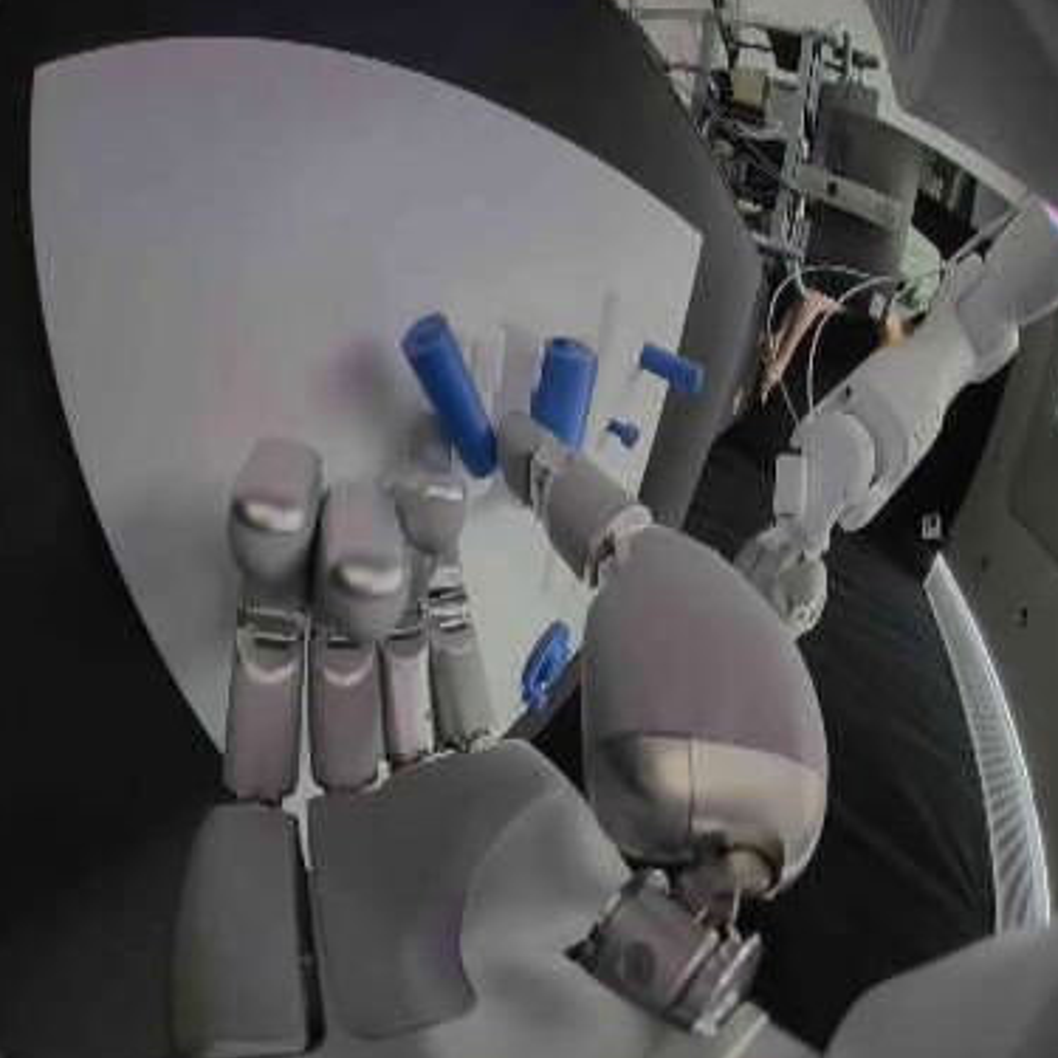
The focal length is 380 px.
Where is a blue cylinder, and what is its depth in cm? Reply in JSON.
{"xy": [562, 402], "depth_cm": 14.5}
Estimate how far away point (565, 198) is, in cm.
13.5
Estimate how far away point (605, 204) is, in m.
0.153
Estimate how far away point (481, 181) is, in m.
0.106
